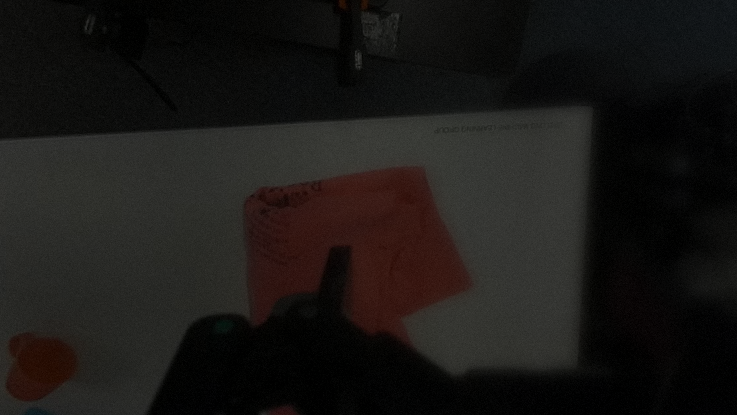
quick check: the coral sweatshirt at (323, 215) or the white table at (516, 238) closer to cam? the coral sweatshirt
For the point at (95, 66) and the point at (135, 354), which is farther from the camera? the point at (95, 66)
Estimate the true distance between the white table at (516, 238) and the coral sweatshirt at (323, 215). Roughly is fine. around 10 inches
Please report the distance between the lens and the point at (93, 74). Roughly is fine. around 46 inches
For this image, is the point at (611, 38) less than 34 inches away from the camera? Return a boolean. false
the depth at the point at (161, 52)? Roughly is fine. around 46 inches
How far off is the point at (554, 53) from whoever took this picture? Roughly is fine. around 50 inches
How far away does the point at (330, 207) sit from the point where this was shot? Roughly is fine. around 20 inches
